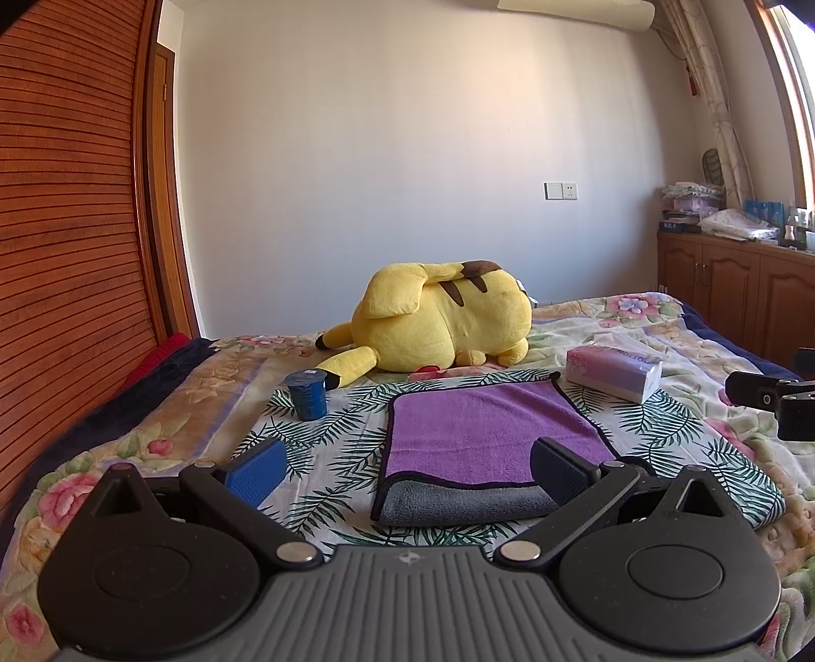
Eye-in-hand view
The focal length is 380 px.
Q1. As a shutter curtain closes across the frame starting from the left, which is hidden last, the tissue pack or the blue cup?
A1. the tissue pack

Q2. Which vertical line of a 3x3 composition grid lies farther from the tissue pack: left or right?
A2. left

Q3. Seen from the camera, does reaching the blue cup from its left put the hand between the yellow plush toy and the blue cup?
A3. no

